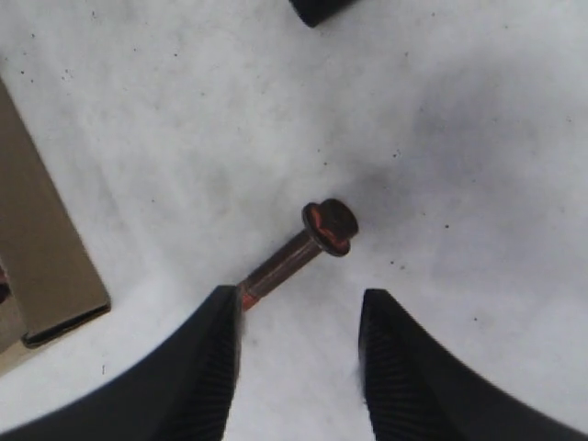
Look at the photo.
Prompt: What distance is there between the spot at (157, 390) and the rusty bolt at (312, 243)?
Response: Roughly 86 mm

Prompt: Estimate the distance between the camera and the spot at (349, 39).
Response: Roughly 148 mm

Prompt: Tell me the distance between the camera and the spot at (102, 340).
Response: Roughly 209 mm

